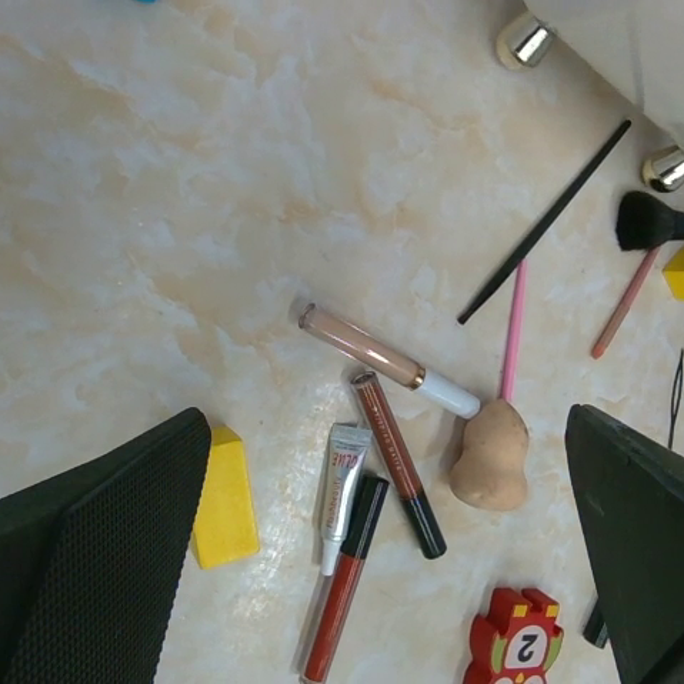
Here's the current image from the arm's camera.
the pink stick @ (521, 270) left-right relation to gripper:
Right
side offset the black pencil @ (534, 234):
Right 80 mm
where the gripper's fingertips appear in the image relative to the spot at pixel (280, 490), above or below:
Above
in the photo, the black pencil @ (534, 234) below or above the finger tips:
Above
